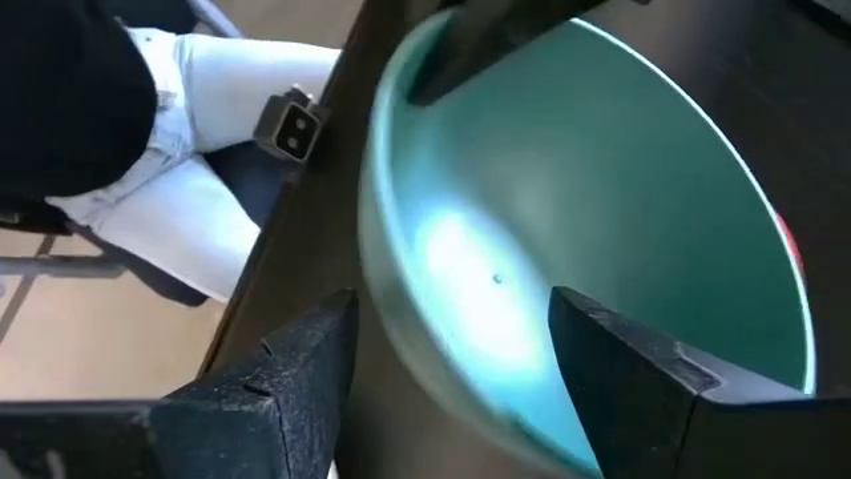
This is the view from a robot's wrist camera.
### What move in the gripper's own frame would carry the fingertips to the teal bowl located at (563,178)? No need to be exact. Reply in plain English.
Go 53 mm right, 11 mm up and 102 mm forward.

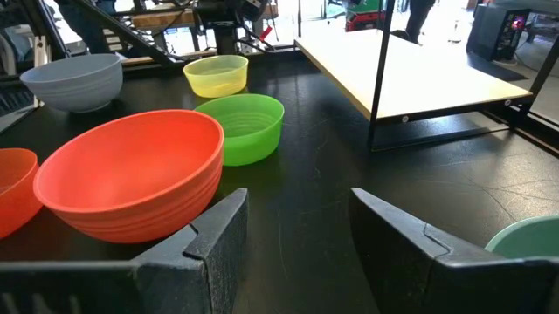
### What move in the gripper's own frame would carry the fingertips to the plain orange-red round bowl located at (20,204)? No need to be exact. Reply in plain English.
Go 259 mm left, 82 mm down and 141 mm forward.

